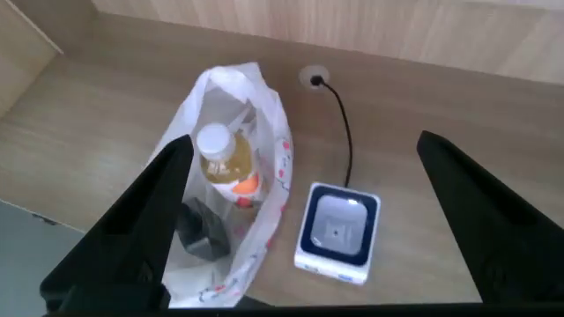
depth at the surface at x=55, y=31: 633 millimetres
distant one of the surface at x=30, y=29, the surface at x=305, y=189: the surface at x=30, y=29
the surface at x=27, y=42 observed depth: 605 millimetres
the surface at x=419, y=92/the surface at x=68, y=107 closer to camera: the surface at x=419, y=92
viewer distance to the surface at x=466, y=142: 452 millimetres
